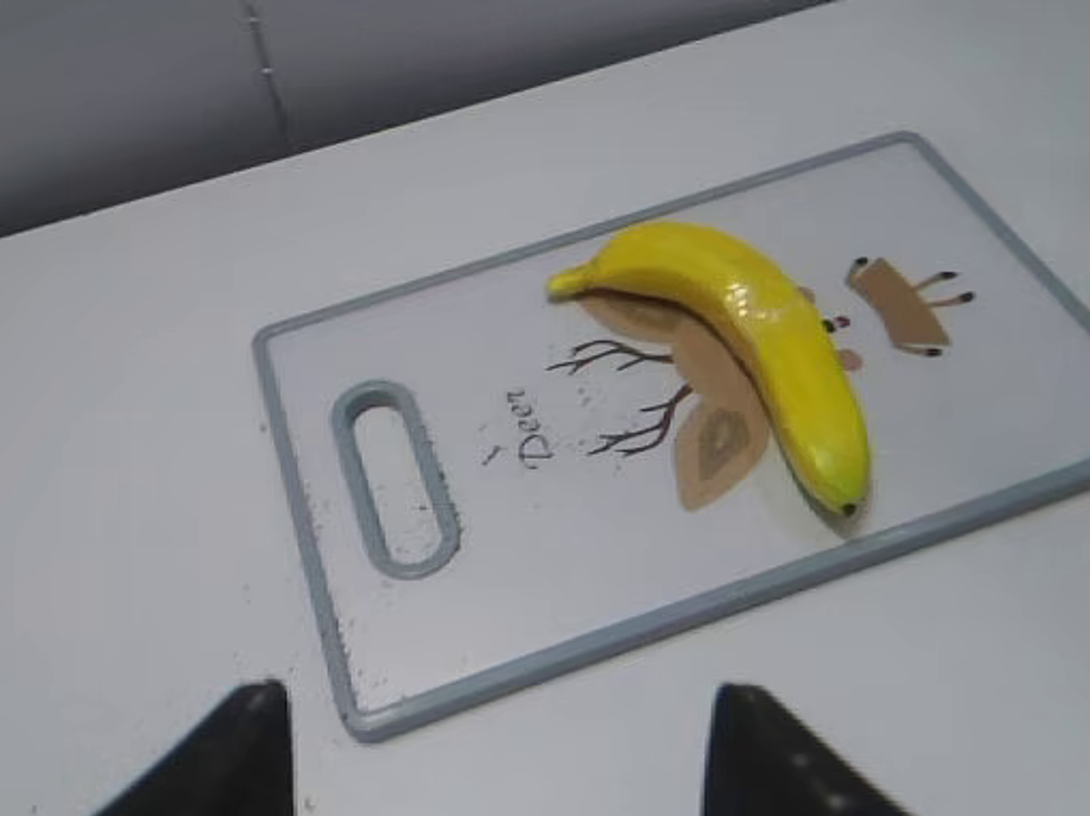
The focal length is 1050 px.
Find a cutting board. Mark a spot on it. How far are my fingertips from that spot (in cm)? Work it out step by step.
Where the fingertips would meet: pixel (499, 767), depth: about 12.0 cm
Cutting board: pixel (538, 487), depth: about 45.2 cm
Forward = object depth - fingertip depth = 45.2 - 12.0 = 33.2 cm
Right of the fingertips: about 2.3 cm
Down from the fingertips: about -3.1 cm
Straight-line distance = sqrt(forward^2 + right^2 + down^2) = sqrt(33.2^2 + 2.3^2 + (-3.1)^2) = 33.4 cm
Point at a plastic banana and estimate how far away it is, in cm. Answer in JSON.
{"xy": [694, 266], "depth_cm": 47.3}
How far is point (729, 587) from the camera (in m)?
0.410
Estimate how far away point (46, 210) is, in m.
0.655
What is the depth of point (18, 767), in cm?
41.7
